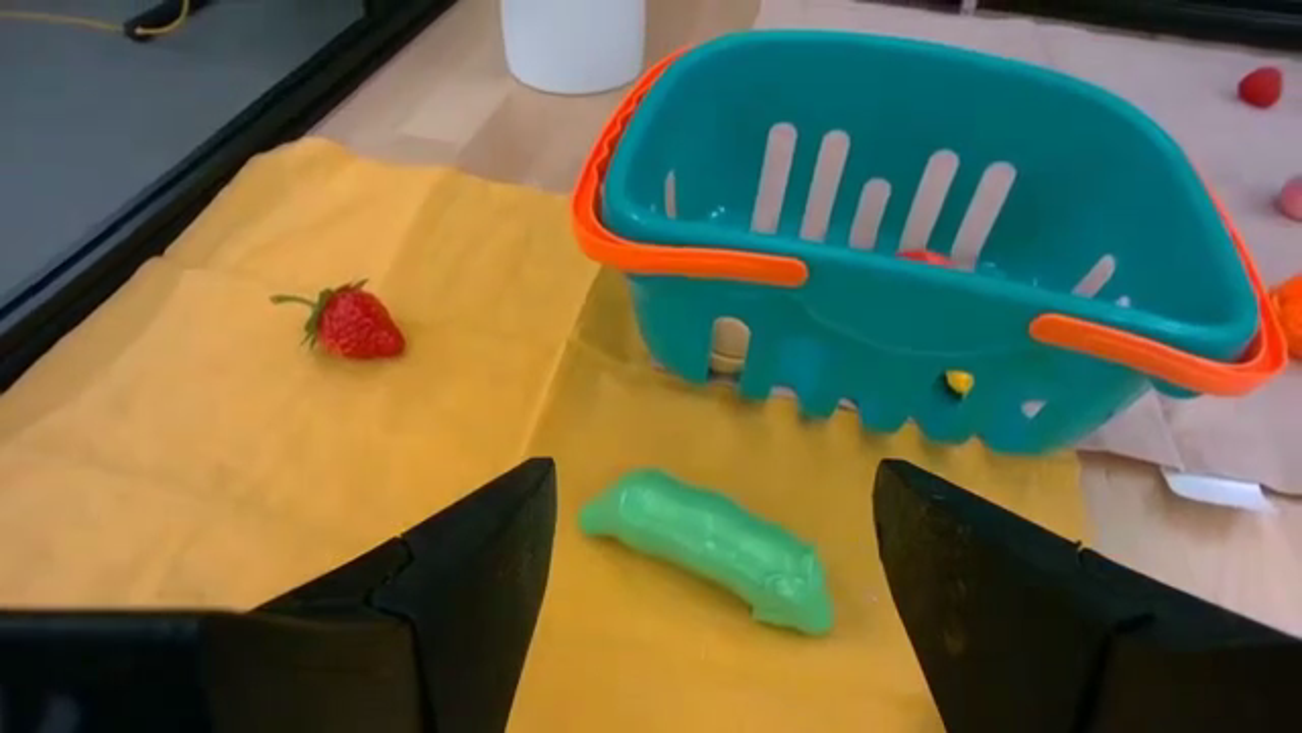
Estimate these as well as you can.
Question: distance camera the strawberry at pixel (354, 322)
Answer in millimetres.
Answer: 272 millimetres

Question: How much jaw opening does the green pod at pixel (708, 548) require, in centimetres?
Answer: 2.7 centimetres

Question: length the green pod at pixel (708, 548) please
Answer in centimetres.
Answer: 8.2 centimetres

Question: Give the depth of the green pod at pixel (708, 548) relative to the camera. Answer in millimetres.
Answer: 214 millimetres

